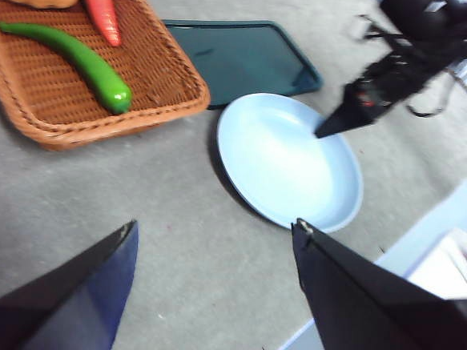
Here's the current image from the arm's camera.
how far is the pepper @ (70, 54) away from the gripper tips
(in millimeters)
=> About 322 millimeters.
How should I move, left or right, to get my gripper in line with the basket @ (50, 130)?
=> Hmm, left.
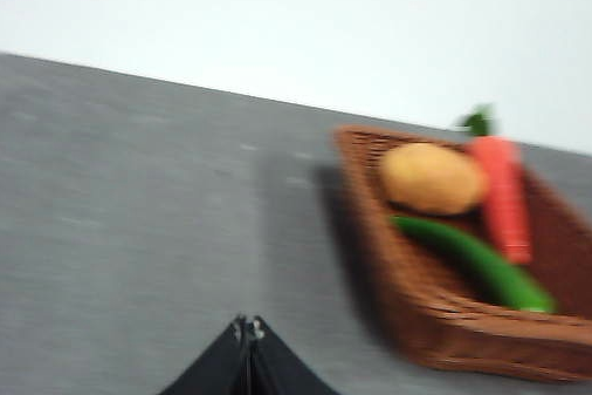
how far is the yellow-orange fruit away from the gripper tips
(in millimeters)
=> About 372 millimeters.
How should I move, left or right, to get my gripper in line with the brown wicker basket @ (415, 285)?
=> Hmm, right.
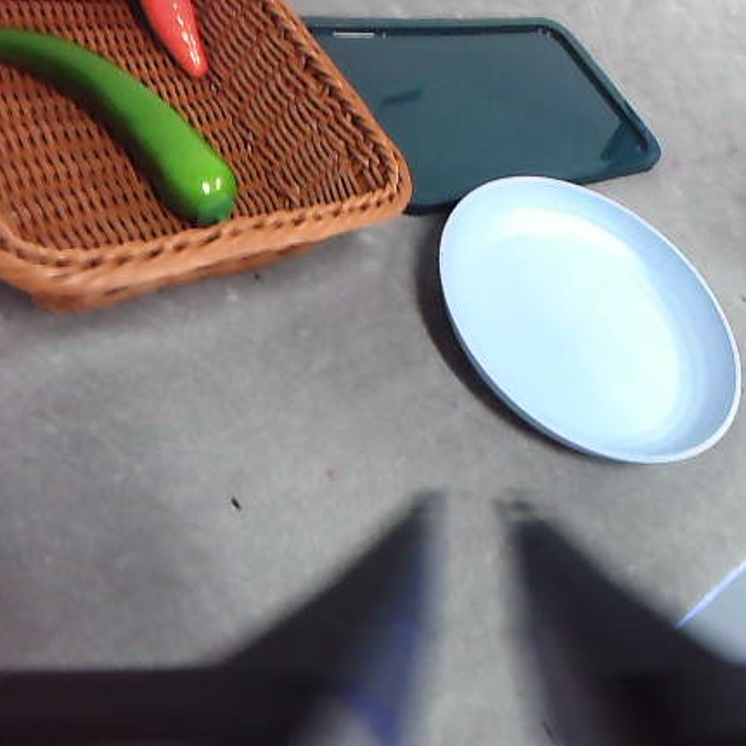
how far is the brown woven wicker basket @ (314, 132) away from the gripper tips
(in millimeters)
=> About 317 millimeters.
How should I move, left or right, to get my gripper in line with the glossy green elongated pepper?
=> Hmm, left.
